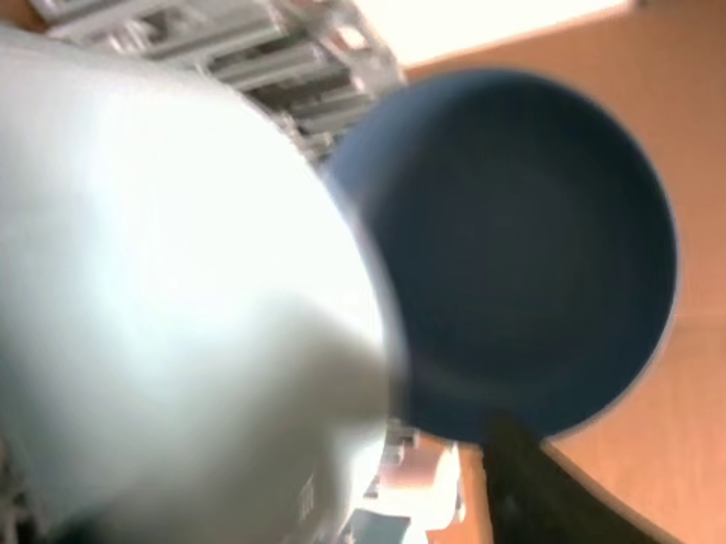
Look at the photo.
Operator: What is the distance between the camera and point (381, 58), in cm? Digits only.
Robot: 45.4
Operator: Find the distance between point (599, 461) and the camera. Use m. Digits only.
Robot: 0.620
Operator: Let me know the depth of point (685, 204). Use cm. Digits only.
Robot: 60.1
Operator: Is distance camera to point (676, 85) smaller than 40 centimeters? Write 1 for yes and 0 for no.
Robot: 0
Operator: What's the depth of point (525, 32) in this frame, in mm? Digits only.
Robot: 686
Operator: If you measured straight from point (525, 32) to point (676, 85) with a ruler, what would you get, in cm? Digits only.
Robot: 20.8
